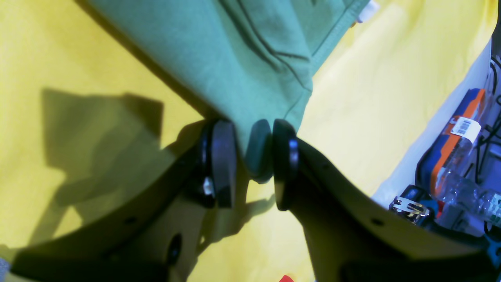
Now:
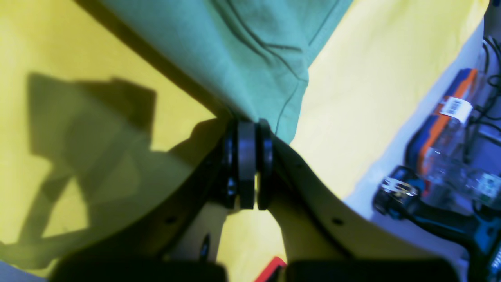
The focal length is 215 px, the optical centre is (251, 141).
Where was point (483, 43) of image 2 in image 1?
[490, 63]
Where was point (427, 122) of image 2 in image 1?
[437, 141]
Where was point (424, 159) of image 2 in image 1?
[436, 179]
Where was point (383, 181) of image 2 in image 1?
[395, 201]
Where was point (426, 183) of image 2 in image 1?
[439, 204]
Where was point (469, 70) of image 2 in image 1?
[478, 90]
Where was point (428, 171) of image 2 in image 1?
[441, 192]
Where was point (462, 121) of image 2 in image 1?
[472, 141]
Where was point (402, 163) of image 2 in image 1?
[414, 183]
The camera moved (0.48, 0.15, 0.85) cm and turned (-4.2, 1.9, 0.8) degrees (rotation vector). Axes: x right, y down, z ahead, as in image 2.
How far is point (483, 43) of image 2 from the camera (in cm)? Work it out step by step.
Match in image 1: (490, 63)
Lens distortion: too large to triangulate
Estimated depth ≈ 43.4 cm
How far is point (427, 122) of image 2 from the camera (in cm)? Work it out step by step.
Match in image 1: (437, 141)
Lens distortion: small
Without the rotation = (437, 141) rotated by (4.2, -1.9, -0.8) degrees = (425, 123)
Disparity in x = 425 − 427 = -2 px, too small to triangulate
Estimated depth ≈ 35.4 cm
